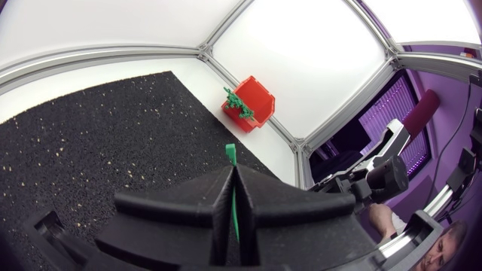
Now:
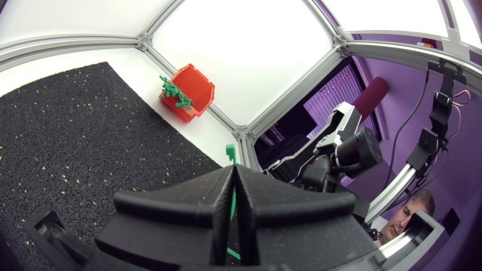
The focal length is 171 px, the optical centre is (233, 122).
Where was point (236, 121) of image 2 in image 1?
[293, 134]
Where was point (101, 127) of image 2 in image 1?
[168, 131]
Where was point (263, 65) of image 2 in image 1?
[321, 79]
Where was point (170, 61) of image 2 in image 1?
[232, 72]
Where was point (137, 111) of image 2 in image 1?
[201, 119]
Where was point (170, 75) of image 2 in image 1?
[232, 86]
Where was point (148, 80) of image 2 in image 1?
[211, 90]
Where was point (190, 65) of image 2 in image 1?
[251, 77]
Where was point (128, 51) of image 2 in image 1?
[190, 61]
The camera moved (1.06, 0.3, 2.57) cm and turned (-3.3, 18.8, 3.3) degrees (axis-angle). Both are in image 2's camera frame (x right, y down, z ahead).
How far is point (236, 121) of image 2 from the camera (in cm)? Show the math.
In image 1: (293, 134)
Lens distortion: small
Corrected for the turn = (293, 134) rotated by (3.3, -18.8, -3.3) degrees = (235, 122)
Parallax in x = 235 - 236 = -1 px, too small to triangulate
Depth: about 87.7 cm
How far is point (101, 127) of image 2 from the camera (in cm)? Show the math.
In image 1: (168, 131)
Lens distortion: too large to triangulate
Depth: about 24.4 cm
